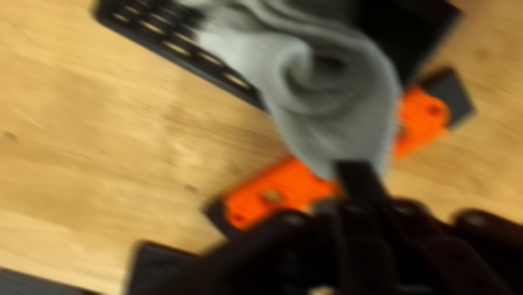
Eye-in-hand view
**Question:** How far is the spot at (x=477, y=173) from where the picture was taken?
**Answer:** 35.6 centimeters or so.

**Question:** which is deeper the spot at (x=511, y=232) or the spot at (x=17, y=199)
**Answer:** the spot at (x=17, y=199)

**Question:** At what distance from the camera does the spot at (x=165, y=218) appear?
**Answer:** It's about 39.8 centimeters away.

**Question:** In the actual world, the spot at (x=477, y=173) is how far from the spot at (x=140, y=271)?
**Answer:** roughly 31.4 centimeters

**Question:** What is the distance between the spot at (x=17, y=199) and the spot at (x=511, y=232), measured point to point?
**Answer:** About 40.4 centimeters.

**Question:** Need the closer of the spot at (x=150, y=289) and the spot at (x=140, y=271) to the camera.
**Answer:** The spot at (x=150, y=289) is in front.

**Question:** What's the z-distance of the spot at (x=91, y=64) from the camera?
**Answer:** Close to 33.4 centimeters.

